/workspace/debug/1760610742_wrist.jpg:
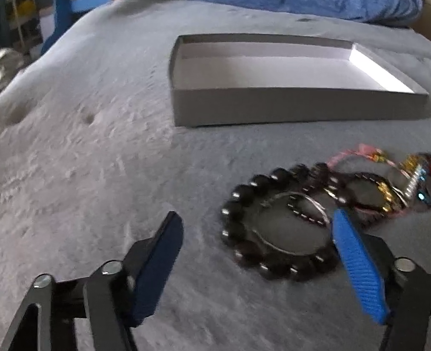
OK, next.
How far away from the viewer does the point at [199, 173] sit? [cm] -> About 18.7 cm from the camera.
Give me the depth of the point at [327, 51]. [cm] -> 36.1 cm or so.
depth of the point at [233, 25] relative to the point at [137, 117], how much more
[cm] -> Looks like 29.5 cm.
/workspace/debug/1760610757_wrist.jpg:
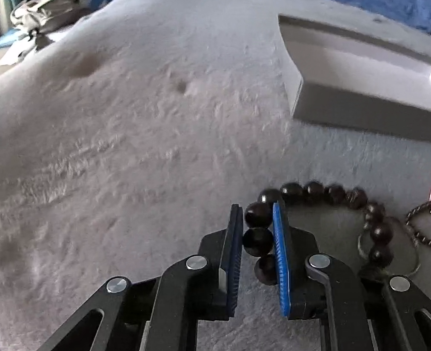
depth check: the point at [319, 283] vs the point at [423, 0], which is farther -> The point at [423, 0] is more distant.
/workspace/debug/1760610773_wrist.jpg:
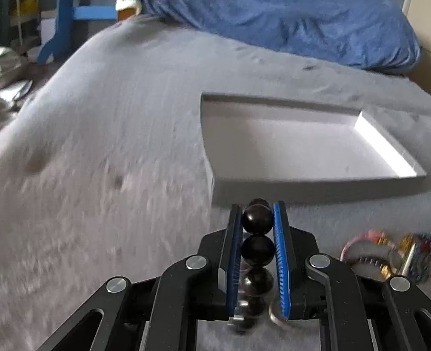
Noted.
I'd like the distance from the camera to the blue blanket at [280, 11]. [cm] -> 91.5 cm from the camera.
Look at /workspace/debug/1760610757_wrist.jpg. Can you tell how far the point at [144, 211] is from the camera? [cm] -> Roughly 13.9 cm.
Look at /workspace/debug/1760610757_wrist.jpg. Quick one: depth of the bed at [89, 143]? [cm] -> I'd say 16.6 cm.
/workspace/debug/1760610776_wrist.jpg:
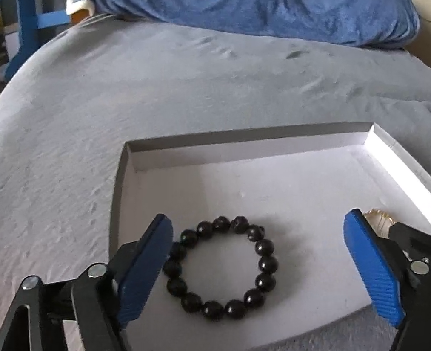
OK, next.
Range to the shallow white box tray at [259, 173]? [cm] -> About 26.1 cm.
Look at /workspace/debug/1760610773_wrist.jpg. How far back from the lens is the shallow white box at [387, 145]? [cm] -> Somewhere near 35.1 cm.
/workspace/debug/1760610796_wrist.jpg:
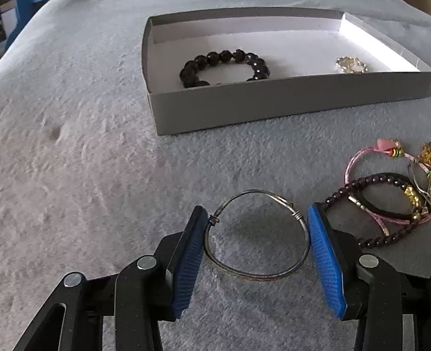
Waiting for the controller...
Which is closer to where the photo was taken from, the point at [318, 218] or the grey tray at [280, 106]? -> Pretty sure it's the point at [318, 218].
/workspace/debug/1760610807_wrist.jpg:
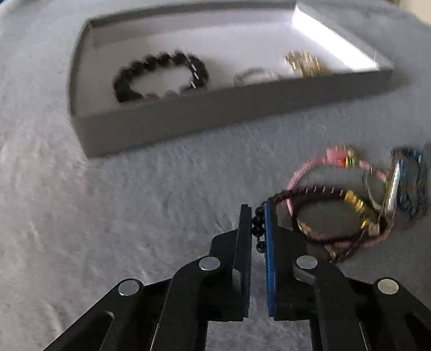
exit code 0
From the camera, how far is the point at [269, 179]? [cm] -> Depth: 15.8 cm.
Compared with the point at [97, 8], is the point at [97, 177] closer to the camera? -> Yes
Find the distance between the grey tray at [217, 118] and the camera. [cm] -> Depth: 17.3 cm.
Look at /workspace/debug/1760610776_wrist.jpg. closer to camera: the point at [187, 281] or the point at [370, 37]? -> The closer one is the point at [187, 281].
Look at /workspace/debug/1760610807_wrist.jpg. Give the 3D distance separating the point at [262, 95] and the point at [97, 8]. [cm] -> My estimate is 40.2 cm.
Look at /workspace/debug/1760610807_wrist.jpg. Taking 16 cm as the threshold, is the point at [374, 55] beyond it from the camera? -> Yes
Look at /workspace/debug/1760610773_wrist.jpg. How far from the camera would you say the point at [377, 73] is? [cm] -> Roughly 90.0 cm from the viewpoint.
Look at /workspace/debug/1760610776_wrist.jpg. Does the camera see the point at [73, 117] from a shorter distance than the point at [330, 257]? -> No
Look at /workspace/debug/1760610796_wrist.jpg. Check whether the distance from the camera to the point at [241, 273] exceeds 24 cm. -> No
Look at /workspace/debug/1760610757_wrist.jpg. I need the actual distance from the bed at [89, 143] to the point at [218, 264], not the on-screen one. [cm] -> Just about 13.0 cm.
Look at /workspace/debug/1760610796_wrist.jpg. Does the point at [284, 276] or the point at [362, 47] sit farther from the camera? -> The more distant is the point at [362, 47].
